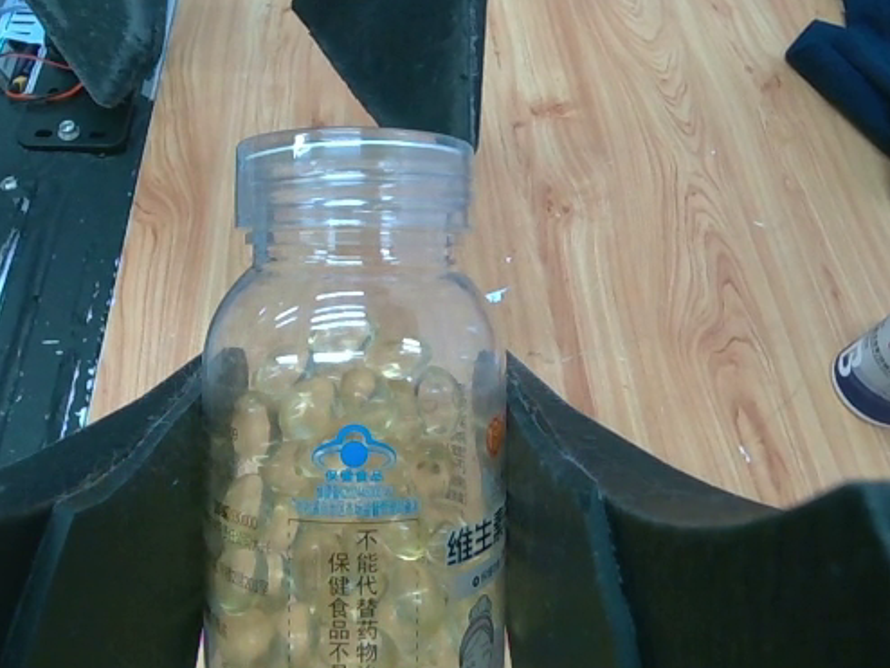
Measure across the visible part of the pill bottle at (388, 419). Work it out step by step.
Physical size: about 4.5 cm
Endpoints: (208, 419), (505, 419)
Size in pixels = 505 - 208 = 297 px
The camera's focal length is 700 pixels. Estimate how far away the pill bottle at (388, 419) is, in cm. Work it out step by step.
Distance from the camera = focal length * physical size / size in pixels = 700 * 4.5 / 297 = 10.6 cm
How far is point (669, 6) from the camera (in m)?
0.584
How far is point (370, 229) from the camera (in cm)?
10.2
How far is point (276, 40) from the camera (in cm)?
53.5
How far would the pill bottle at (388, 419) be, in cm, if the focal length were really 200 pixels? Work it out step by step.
Distance from the camera = focal length * physical size / size in pixels = 200 * 4.5 / 297 = 3.0 cm
